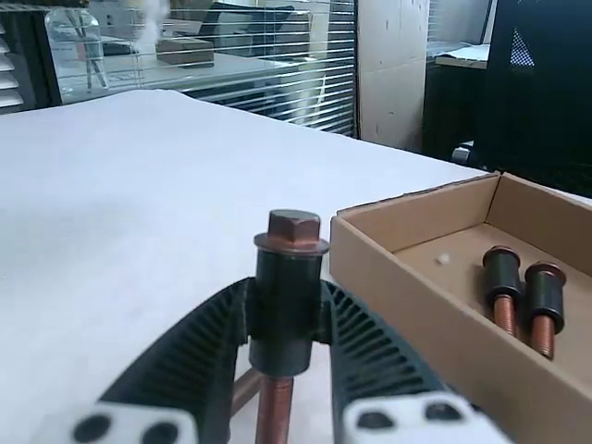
<question>What's the additional depth of the spot at pixel (207, 150) compared with the spot at pixel (277, 187) in metres?</question>
<answer>approximately 0.095m</answer>
<question>The smooth black sleeve at (283, 310) closer than the spot at pixel (181, 360)?</question>
<answer>no</answer>
<question>Not the pixel distance, the real one: how far is the smooth black sleeve at (283, 310) from the hex-headed bolt at (294, 228) in metres?</question>
<answer>approximately 0.024m</answer>
